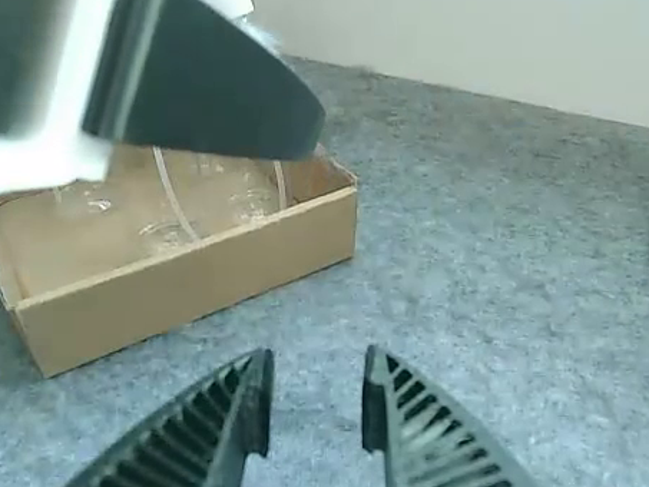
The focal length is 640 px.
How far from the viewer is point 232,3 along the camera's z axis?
27.1 centimetres

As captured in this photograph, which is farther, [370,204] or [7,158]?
[370,204]

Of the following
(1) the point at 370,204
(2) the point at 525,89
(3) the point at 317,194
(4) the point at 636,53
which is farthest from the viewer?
(2) the point at 525,89

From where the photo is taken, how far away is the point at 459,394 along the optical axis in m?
0.253

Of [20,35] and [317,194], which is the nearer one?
[20,35]

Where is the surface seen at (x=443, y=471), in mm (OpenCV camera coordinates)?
(17, 32, 91)

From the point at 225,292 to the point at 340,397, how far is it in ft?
0.233

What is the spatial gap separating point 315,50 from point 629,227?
0.919ft

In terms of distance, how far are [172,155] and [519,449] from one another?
0.850ft

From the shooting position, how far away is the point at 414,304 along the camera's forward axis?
29.3cm

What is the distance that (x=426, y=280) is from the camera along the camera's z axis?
1.001 ft

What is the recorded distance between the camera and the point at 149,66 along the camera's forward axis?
0.078 meters

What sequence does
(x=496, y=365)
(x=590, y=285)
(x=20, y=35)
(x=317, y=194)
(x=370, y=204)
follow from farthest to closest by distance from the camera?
(x=370, y=204) → (x=317, y=194) → (x=590, y=285) → (x=496, y=365) → (x=20, y=35)

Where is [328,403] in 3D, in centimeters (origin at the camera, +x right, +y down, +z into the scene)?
(0.2, 6.2, 25.0)

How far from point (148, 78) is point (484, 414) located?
0.671ft

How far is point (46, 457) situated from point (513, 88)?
0.365 m

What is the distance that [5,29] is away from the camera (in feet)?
0.239

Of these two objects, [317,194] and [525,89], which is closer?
[317,194]

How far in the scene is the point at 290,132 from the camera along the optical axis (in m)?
0.097

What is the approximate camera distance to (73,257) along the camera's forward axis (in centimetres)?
32.1

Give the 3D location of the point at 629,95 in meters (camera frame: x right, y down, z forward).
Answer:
(0.194, -0.094, 0.413)

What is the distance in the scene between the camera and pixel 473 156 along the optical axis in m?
0.391

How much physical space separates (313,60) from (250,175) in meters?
0.177
